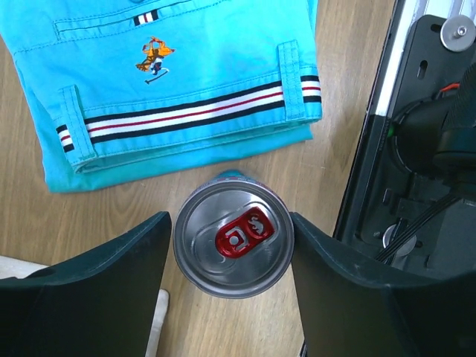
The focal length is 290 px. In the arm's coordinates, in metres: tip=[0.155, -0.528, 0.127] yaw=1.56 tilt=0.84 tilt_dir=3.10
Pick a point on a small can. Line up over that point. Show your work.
Small can: pixel (233, 232)
Going straight down, the gripper lands at: (227, 218)
Offset right in the picture ~ 0.003 m
Offset up in the picture ~ -0.003 m
Picture right, in the arm's axes = (cos(yaw), sin(yaw)) = (cos(1.56), sin(1.56)) = (0.011, 1.000)
Picture up, in the arm's axes = (-sin(yaw), cos(yaw)) = (-1.000, 0.011)
Move = offset right * picture right + offset up * picture up = 0.003 * (0.011, 1.000) + (-0.003) * (-1.000, 0.011) = (0.003, 0.003) m
Target = tip + move = (0.155, -0.528) + (0.003, 0.003) = (0.158, -0.525) m
Distance to move = sqrt(0.003**2 + 0.003**2) = 0.004 m
Lined up already (within 0.02 m)? 0.004 < 0.02, so yes
